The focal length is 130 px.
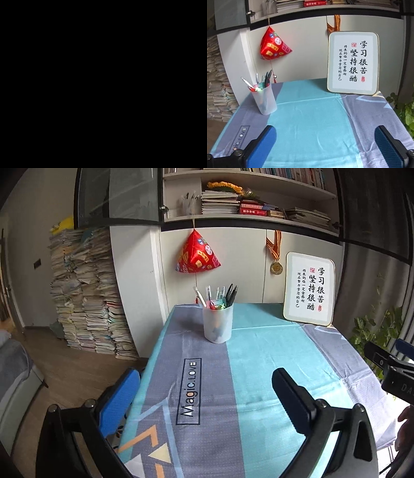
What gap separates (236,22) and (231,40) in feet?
0.48

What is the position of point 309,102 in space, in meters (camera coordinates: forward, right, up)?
(0.434, -0.005, -0.065)

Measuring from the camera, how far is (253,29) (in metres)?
0.72

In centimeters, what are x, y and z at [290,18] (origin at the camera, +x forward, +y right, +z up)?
(68.2, -13.2, 39.3)

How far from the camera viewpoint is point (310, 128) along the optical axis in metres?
0.33

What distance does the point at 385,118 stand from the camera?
0.30 meters

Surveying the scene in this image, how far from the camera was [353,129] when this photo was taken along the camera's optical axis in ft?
0.97

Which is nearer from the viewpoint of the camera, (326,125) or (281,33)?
(326,125)

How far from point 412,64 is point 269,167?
975 millimetres

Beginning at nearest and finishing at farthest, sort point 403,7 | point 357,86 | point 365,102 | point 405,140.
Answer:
1. point 405,140
2. point 365,102
3. point 357,86
4. point 403,7

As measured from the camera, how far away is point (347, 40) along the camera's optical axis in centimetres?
43.8

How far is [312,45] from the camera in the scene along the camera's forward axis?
2.401 ft

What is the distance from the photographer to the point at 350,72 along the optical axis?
43.9 cm

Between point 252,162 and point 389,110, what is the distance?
1.275 ft

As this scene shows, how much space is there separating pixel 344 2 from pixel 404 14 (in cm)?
40.6

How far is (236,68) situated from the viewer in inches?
30.32

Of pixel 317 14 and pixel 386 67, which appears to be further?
pixel 386 67

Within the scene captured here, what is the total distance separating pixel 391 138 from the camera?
0.240 ft

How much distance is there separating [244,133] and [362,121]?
35.9 centimetres

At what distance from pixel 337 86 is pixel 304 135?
0.23 meters

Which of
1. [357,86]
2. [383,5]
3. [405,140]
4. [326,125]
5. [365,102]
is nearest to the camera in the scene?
[405,140]

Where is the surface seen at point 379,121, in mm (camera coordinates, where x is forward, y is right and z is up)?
(297, 190, -104)

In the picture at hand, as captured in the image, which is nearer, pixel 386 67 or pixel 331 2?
pixel 331 2
